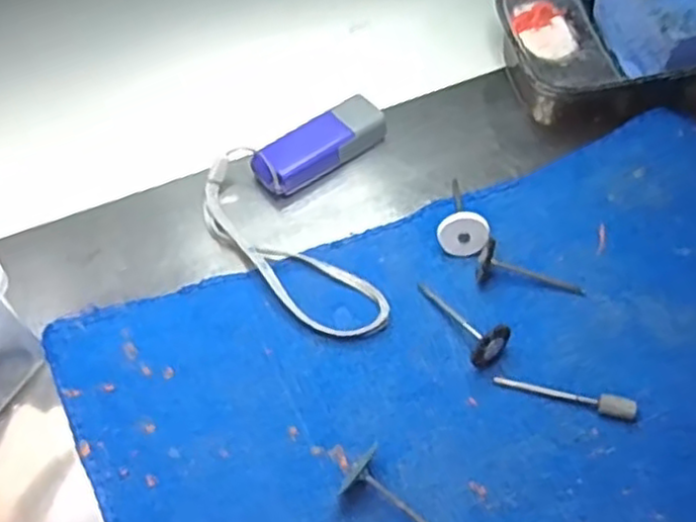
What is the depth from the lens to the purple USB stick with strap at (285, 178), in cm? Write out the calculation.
Opposite edges: (353, 95), (353, 338)
True span parallel to the image plane ~ 10.1 cm
Apparent span = 338 - 95 = 243 px
Focal length ~ 720 px
Distance from the camera = focal length * true span / apparent span = 720 * 10.1 / 243 = 29.9 cm
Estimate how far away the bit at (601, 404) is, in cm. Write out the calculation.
Opposite edges: (493, 377), (637, 413)
True span parallel to the image plane ~ 5.3 cm
Apparent span = sqrt((637 - 493)**2 + (413 - 377)**2) = 148 px
Distance from the camera = focal length * true span / apparent span = 720 * 5.3 / 148 = 25.8 cm
